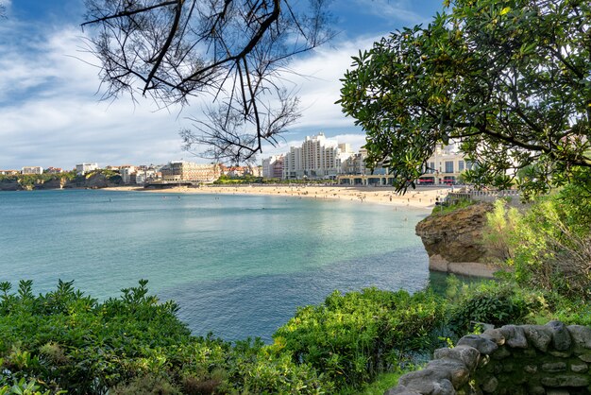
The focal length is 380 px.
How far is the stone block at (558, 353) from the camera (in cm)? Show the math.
Edges: (548, 352), (571, 354)
Actual span ≈ 27.8 cm
Apparent span = sqrt((571 - 548)^2 + (354 - 352)^2) = 23 px
Distance from the camera = focal length * actual span / apparent span = 380 * 27.8 / 23 = 459.3 cm
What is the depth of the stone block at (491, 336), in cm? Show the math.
Edges: (484, 331), (504, 343)
Actual span ≈ 27.6 cm
Apparent span = sqrt((504 - 484)^2 + (343 - 331)^2) = 23 px
Distance from the camera = focal length * actual span / apparent span = 380 * 27.6 / 23 = 456.0 cm
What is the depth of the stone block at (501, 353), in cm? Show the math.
Edges: (492, 358), (506, 347)
Actual span ≈ 21.0 cm
Apparent span = sqrt((506 - 492)^2 + (358 - 347)^2) = 18 px
Distance from the camera = focal length * actual span / apparent span = 380 * 21.0 / 18 = 443.3 cm
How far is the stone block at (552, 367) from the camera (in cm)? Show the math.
Edges: (541, 368), (566, 366)
Actual span ≈ 30.7 cm
Apparent span = sqrt((566 - 541)^2 + (368 - 366)^2) = 25 px
Distance from the camera = focal length * actual span / apparent span = 380 * 30.7 / 25 = 466.6 cm
